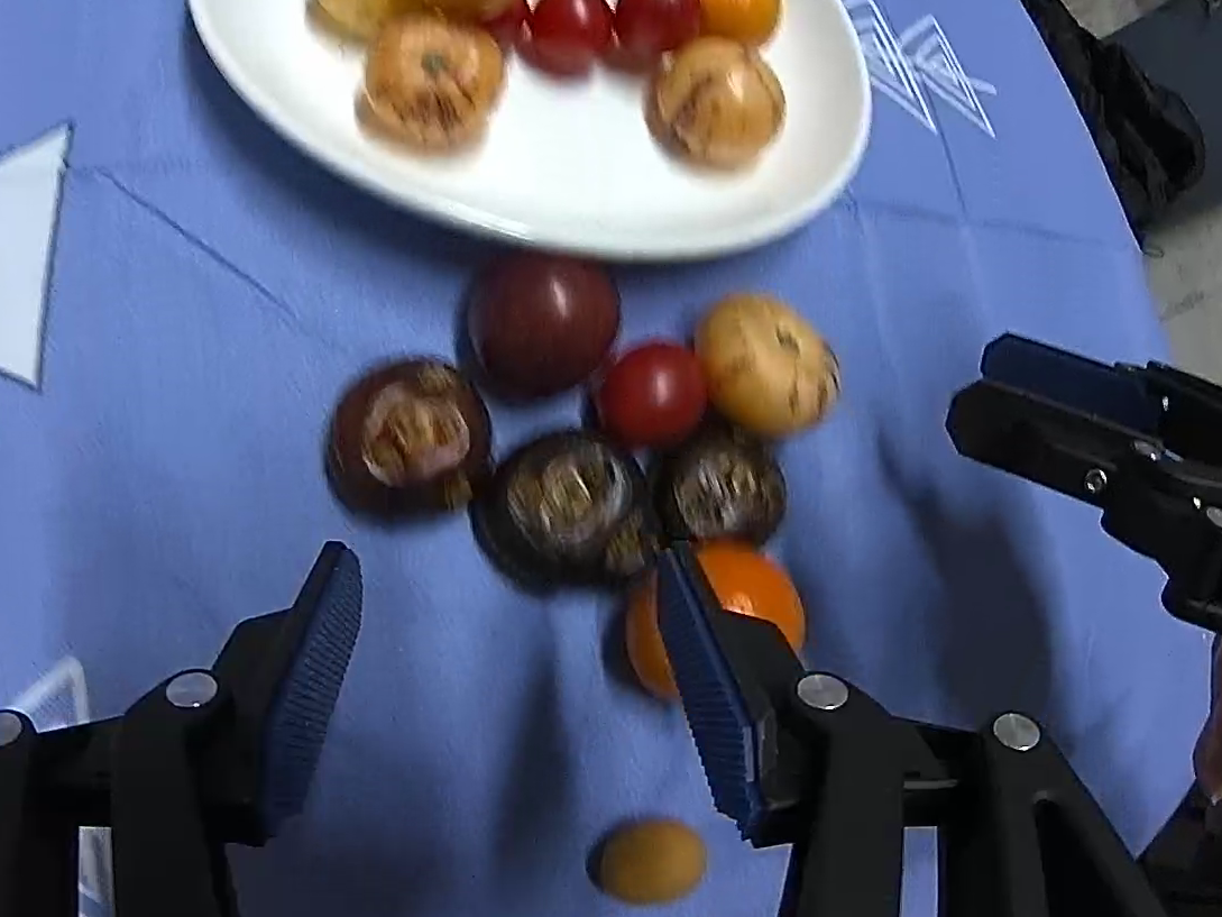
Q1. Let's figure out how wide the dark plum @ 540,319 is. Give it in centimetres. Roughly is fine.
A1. 4 centimetres wide.

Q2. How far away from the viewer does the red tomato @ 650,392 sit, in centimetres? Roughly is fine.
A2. Roughly 18 centimetres from the viewpoint.

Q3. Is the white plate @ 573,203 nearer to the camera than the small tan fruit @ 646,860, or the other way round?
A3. The small tan fruit is the nearer one.

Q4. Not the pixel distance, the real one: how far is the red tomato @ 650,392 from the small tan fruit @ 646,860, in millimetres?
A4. That's roughly 126 millimetres.

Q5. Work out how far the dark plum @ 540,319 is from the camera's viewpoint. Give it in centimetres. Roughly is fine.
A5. Estimated at 17 centimetres.

